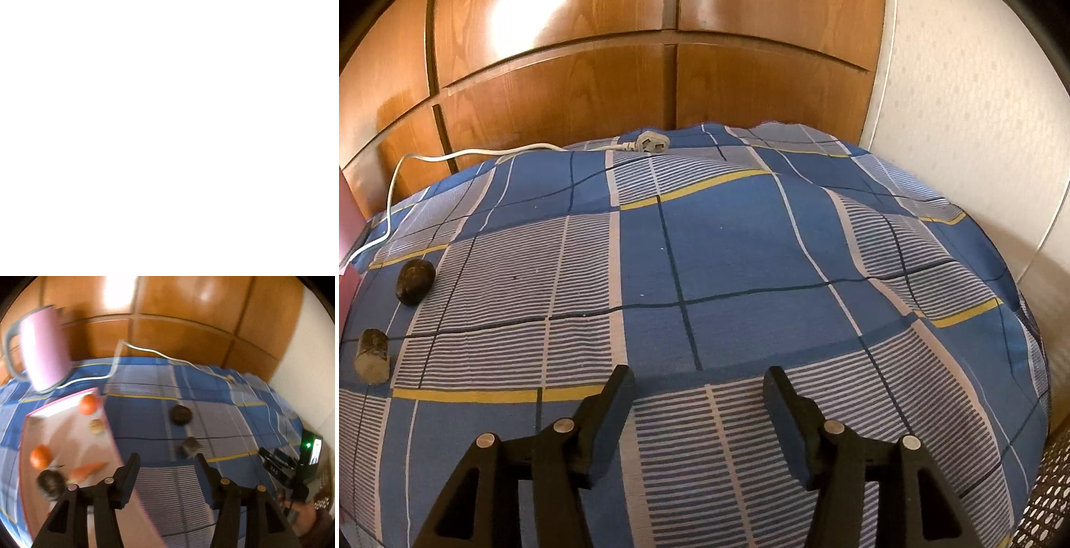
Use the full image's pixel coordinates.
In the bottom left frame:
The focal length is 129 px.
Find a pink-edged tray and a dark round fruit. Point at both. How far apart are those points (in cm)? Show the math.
Pink-edged tray: pixel (77, 434), depth ≈ 18.4 cm
Dark round fruit: pixel (181, 413), depth ≈ 24.0 cm
Difference across the image ≈ 18.6 cm
Depth difference = 24.0 − 18.4 = 5.6 cm
Straight-line distance = √(difference across the image² + depth difference²) = √(18.6² + 5.6²) = 19.4 cm
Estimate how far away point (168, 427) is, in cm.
24.1
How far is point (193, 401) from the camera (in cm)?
30.1
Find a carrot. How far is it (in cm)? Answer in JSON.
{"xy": [87, 470], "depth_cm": 14.0}
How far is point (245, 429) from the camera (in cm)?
27.6
